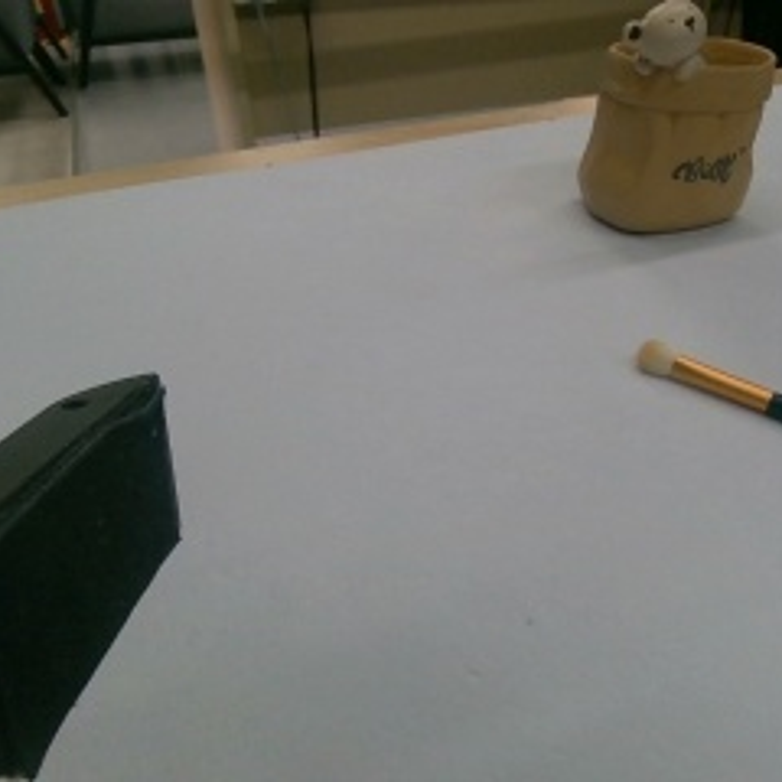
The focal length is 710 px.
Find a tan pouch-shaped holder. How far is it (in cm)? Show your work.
Position in the image: (679, 138)
Edges: (599, 101), (753, 140)
Size in pixels = √((753 − 599)² + (140 − 101)²) = 159 px
Actual size ≈ 7.5 cm
Distance = focal length × actual size / size in pixels = 710 × 7.5 / 159 = 33.5 cm
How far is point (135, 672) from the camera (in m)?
0.17
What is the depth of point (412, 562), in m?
0.19
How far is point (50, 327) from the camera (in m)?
0.28
